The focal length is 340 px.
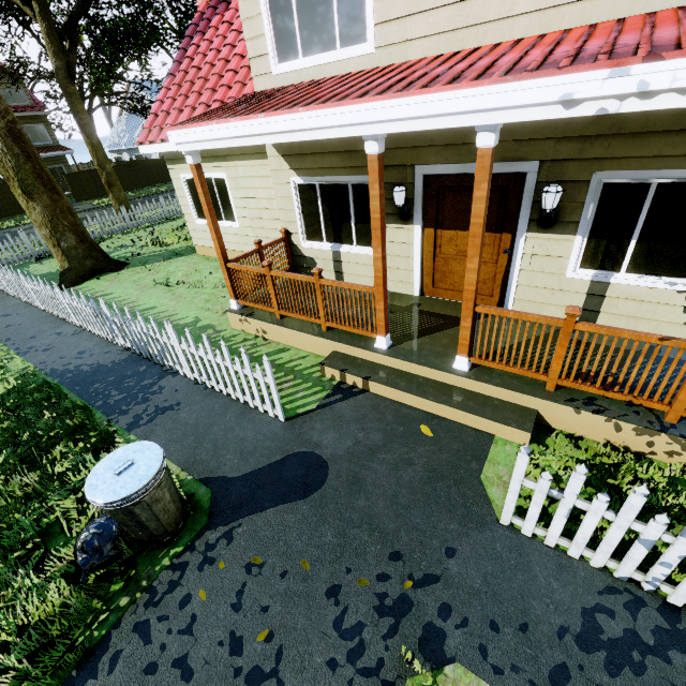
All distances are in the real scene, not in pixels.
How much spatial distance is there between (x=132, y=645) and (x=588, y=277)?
6.58 meters

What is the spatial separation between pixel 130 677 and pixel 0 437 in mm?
4228

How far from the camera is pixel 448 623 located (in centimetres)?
274

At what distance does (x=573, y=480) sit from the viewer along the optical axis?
2629 mm

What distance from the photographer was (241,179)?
8.73 m

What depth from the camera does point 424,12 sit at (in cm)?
438

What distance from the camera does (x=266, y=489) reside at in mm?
3922

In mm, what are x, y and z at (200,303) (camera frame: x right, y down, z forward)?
(-3403, -937, 8219)

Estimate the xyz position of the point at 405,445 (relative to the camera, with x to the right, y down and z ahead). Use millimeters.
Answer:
(771, 1258, 4215)

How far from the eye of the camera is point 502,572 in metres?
2.99

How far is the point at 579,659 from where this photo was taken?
249 cm

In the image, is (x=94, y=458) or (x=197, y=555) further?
(x=94, y=458)

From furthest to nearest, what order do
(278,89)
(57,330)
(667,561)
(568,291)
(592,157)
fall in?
(57,330) → (278,89) → (568,291) → (592,157) → (667,561)

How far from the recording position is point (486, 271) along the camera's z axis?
5684 mm

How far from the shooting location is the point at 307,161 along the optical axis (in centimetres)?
640

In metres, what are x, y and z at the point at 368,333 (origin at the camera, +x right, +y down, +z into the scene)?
(0.39, -0.14, 5.28)

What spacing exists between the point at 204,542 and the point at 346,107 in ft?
15.4

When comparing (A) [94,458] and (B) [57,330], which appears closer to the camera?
(A) [94,458]

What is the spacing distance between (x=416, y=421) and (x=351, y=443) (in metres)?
0.90

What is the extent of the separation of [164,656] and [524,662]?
2.79 m

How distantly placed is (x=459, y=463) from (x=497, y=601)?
1333 mm

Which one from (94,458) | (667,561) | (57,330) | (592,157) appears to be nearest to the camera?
(667,561)

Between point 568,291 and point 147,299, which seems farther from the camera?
point 147,299
